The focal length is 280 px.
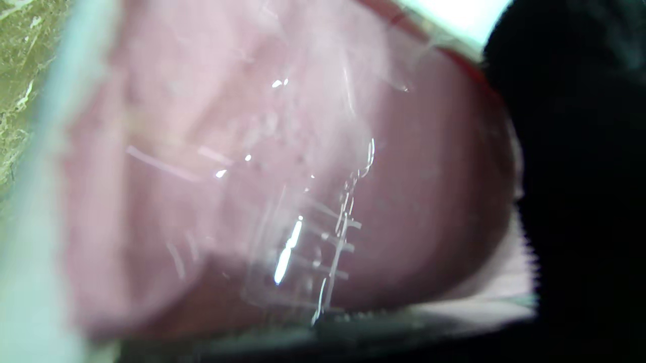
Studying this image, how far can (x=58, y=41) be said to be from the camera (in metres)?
0.275

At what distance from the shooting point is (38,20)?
241mm

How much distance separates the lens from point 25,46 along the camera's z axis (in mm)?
241

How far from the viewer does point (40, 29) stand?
24.8 cm
